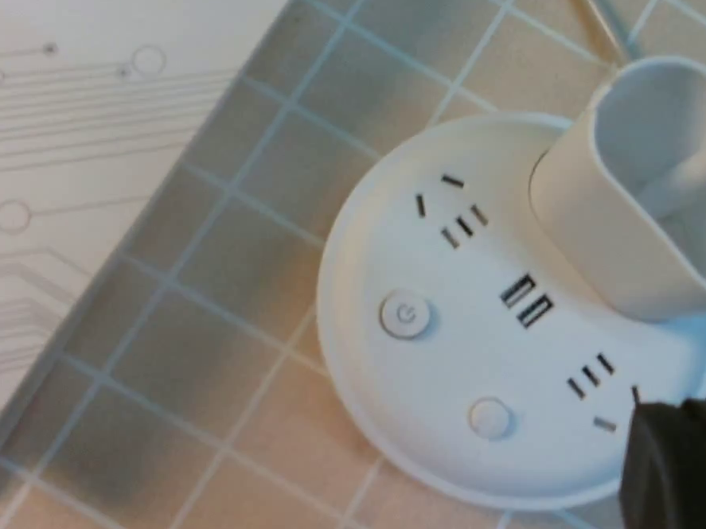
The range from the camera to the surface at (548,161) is 0.21 meters.
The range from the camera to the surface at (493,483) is 0.22 meters.
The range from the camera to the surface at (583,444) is 0.22 meters.
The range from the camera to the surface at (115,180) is 0.22 meters.
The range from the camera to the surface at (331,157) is 0.26 meters.
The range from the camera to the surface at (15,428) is 0.24 meters.
